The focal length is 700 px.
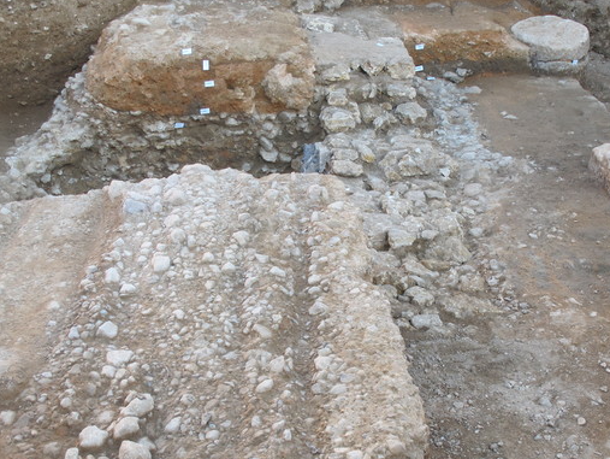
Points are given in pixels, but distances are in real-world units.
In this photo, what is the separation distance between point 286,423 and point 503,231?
8.93 ft

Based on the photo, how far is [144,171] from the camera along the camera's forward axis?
20.6ft

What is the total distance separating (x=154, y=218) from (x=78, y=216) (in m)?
0.47

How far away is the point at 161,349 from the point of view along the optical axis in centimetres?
296

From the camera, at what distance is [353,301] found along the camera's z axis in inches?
127

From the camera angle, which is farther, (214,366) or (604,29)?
(604,29)

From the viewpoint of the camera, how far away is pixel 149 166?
6.28 m

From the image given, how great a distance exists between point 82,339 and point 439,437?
1.76 metres

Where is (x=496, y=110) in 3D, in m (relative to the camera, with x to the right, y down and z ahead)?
(1.76, -1.09, 6.39)

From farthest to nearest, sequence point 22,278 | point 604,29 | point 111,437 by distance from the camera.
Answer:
point 604,29
point 22,278
point 111,437

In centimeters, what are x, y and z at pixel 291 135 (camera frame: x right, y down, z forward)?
(-11, -82, 616)

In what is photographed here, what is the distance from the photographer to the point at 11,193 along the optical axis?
18.5 ft

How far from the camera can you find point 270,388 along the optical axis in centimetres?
280

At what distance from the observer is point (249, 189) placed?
3.92 m

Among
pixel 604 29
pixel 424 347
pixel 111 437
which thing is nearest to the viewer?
pixel 111 437

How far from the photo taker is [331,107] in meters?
5.82

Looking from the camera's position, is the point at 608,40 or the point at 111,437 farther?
the point at 608,40

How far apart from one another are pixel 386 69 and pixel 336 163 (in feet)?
4.47

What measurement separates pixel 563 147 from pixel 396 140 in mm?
1457

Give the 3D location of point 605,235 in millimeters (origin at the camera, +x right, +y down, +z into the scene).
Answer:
(2092, 42, 4809)

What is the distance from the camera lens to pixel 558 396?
11.8ft

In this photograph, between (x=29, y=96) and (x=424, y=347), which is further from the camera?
(x=29, y=96)

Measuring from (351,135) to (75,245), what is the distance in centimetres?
272
